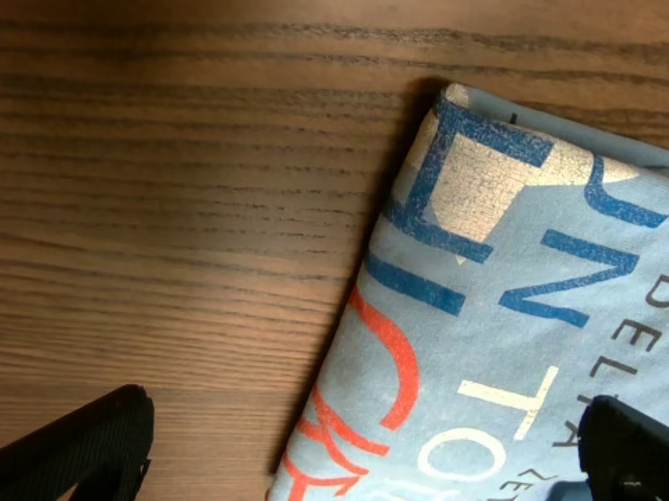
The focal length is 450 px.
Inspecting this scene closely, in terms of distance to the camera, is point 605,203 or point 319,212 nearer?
point 605,203

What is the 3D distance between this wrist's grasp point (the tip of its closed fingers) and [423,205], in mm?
62

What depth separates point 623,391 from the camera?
0.16 meters

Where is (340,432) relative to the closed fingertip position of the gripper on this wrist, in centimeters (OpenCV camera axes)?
(-0.4, 3.9, 8.7)

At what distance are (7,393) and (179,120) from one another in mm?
136

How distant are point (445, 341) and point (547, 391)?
49 mm

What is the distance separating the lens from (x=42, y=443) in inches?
2.76

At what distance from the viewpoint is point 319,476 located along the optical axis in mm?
200

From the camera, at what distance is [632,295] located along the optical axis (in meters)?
0.14

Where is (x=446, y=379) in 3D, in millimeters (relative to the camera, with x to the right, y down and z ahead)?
(41, 47, 161)

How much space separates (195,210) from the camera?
149mm

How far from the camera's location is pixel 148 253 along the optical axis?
0.16 metres

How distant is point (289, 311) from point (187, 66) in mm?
93

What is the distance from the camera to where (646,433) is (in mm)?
71

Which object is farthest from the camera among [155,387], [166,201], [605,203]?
[155,387]

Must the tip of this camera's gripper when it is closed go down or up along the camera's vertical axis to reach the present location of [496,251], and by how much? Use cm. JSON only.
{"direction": "up", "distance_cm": 3.4}

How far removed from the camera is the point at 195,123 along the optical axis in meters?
0.13

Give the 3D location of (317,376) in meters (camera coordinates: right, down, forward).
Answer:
(-0.007, 0.056, 0.201)

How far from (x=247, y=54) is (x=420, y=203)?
63mm

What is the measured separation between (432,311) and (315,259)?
46 mm

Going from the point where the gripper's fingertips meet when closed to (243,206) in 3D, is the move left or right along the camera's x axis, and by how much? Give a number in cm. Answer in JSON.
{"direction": "left", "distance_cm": 3.6}

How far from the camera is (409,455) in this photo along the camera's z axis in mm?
182

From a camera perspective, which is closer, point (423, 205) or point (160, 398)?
point (423, 205)

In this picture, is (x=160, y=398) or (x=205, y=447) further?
(x=205, y=447)

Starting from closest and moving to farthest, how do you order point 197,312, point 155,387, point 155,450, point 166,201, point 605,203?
point 605,203 < point 166,201 < point 197,312 < point 155,387 < point 155,450

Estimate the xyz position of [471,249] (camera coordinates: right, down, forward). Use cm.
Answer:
(4.2, 0.0, 13.5)

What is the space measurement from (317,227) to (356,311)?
0.03 m
